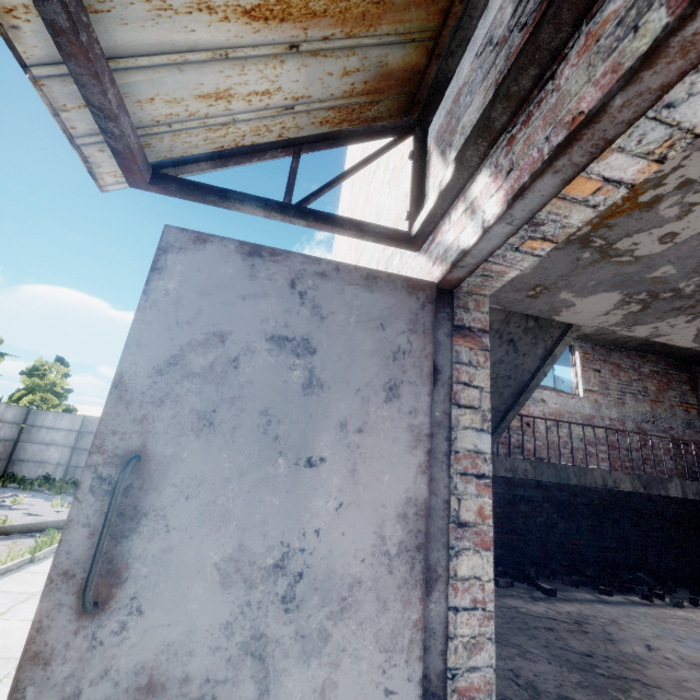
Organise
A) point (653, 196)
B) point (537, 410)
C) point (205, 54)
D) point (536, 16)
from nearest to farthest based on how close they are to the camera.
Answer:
1. point (536, 16)
2. point (205, 54)
3. point (653, 196)
4. point (537, 410)

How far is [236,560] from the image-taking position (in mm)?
1124

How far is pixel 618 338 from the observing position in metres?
8.75

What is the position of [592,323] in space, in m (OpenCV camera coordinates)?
(2.79, -0.31, 4.03)

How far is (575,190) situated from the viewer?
42.1 inches

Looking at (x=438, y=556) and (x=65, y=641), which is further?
(x=438, y=556)

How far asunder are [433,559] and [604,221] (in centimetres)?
260

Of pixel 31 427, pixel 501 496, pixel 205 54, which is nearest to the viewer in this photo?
pixel 205 54

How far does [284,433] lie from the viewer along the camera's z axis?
1269mm

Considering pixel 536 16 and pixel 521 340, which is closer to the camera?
pixel 536 16

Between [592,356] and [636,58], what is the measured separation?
33.1 ft

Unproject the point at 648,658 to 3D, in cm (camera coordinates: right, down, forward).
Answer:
(269, 278, 315)

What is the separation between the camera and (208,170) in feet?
5.99

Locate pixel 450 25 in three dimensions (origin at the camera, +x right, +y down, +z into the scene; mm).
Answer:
(493, -1597, 1724)

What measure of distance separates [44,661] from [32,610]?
6538mm

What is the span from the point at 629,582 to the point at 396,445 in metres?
6.99

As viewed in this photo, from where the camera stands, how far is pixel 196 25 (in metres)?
1.29

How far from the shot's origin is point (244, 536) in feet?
3.77

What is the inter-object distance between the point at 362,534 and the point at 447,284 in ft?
3.60

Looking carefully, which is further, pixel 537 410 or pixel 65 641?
pixel 537 410

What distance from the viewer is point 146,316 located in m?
1.29

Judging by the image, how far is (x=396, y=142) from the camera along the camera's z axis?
6.90 feet

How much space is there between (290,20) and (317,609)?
2184mm
